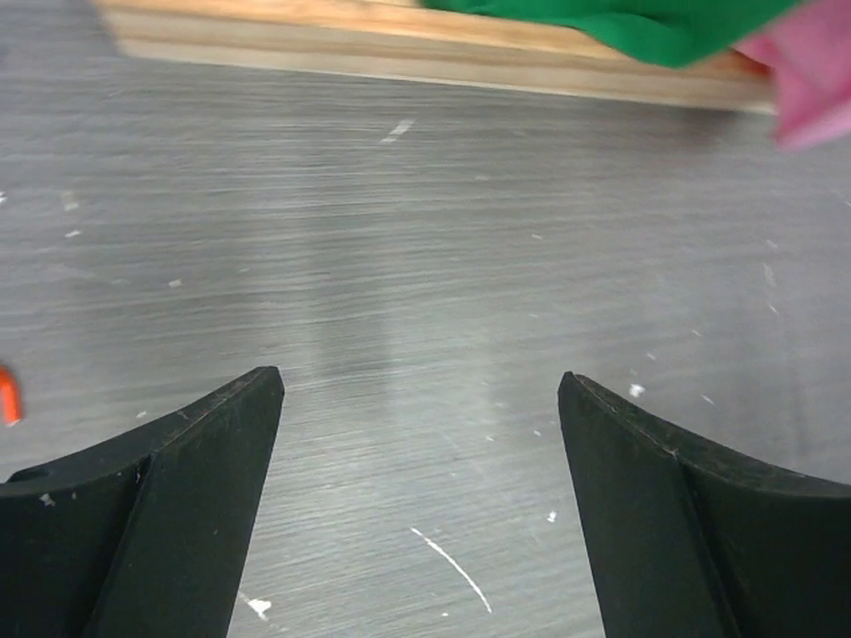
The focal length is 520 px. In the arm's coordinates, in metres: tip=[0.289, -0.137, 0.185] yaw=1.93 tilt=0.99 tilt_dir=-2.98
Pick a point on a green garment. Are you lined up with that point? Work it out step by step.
Green garment: at (657, 32)
Spot straight below the gripper: (337, 370)
Error right in the picture ~ 0.171 m
Error up in the picture ~ 0.199 m
Picture right, in the arm's axes = (cos(yaw), sin(yaw)) = (cos(1.93), sin(1.93)) = (-0.352, 0.936)
Picture up, in the arm's axes = (-sin(yaw), cos(yaw)) = (-0.936, -0.352)
Move = error right * picture right + error up * picture up = 0.171 * (-0.352, 0.936) + 0.199 * (-0.936, -0.352) = (-0.246, 0.090) m
Target = tip + move = (0.289, -0.137) + (-0.246, 0.090) = (0.043, -0.047) m
Distance to move = sqrt((-0.246)**2 + 0.090**2) = 0.262 m
Lined up (within 0.02 m)? 0.262 >= 0.02, so no
